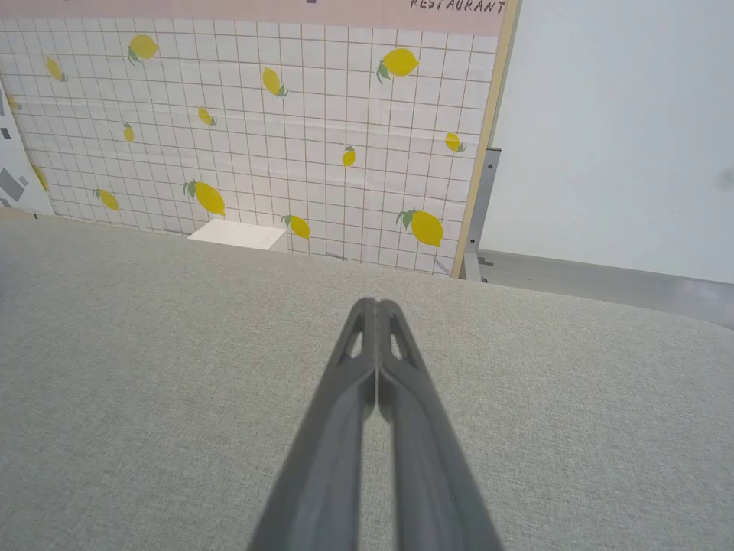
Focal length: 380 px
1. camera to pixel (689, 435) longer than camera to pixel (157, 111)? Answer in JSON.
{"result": false}
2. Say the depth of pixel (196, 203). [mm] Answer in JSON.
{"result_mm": 1030}
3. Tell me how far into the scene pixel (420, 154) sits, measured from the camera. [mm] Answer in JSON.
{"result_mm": 845}
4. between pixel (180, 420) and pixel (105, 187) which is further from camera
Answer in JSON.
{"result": "pixel (105, 187)"}
